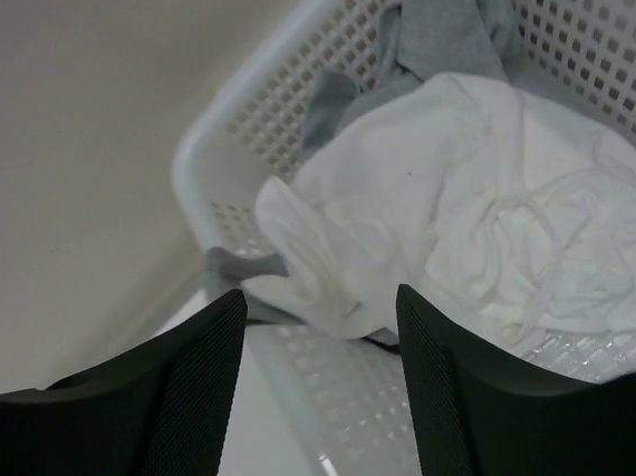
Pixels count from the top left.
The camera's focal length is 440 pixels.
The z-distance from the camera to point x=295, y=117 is 32 cm.
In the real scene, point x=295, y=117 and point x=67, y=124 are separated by 14 cm, point to point.
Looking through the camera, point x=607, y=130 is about 25 cm away.
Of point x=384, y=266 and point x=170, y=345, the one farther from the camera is point x=384, y=266.
